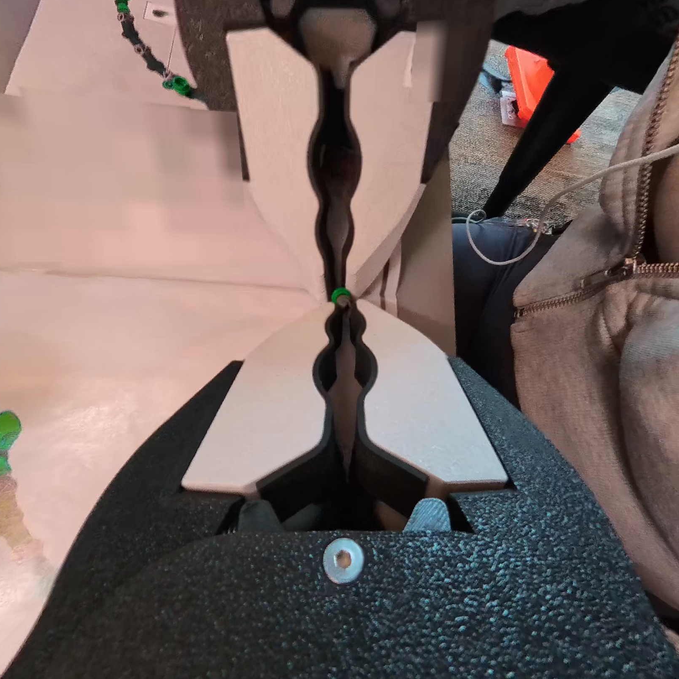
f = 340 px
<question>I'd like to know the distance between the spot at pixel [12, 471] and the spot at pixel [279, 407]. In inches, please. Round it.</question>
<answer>4 inches</answer>
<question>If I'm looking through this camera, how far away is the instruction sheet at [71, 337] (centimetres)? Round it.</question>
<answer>13 centimetres</answer>
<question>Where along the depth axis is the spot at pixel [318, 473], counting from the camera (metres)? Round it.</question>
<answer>0.07 metres</answer>
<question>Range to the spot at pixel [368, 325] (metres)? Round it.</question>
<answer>0.11 metres</answer>
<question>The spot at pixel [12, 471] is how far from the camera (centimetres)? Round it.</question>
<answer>12 centimetres</answer>
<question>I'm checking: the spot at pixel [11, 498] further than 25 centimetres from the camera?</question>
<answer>no</answer>
